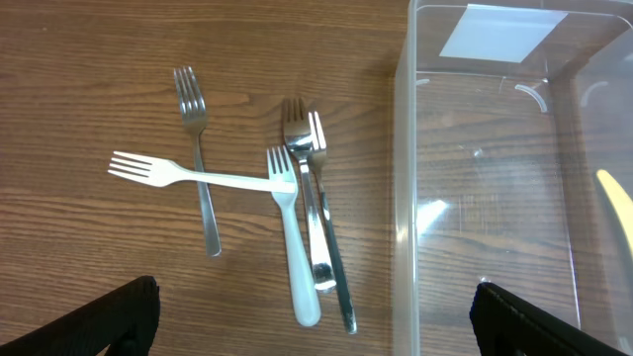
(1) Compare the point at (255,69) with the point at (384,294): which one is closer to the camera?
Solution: The point at (384,294)
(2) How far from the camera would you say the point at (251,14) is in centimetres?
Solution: Approximately 35.3 cm
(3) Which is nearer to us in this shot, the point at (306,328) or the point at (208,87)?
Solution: The point at (306,328)
